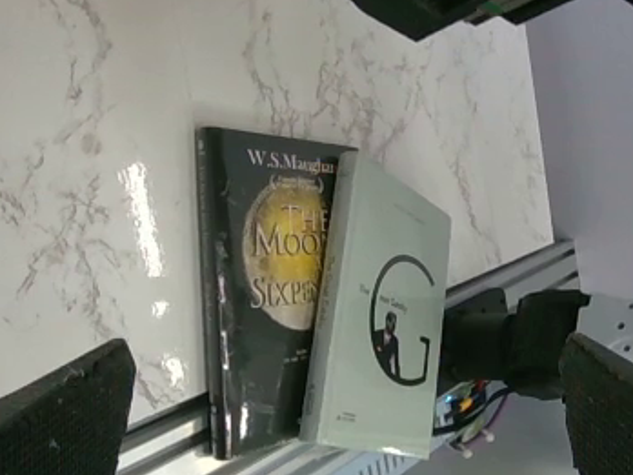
Suppose the picture is mirrored top-to-bottom. Is the grey book near (370, 399) then to the right or left of the black book near (264, 186)? Right
From the camera's perspective, is 'to the left of the black book near (264, 186)' a wrong description of where the grey book near (370, 399) is? Yes
If the screen darkens row by row starting at the top, which of the grey book near (370, 399) or the black book near (264, 186) goes dark first? The black book
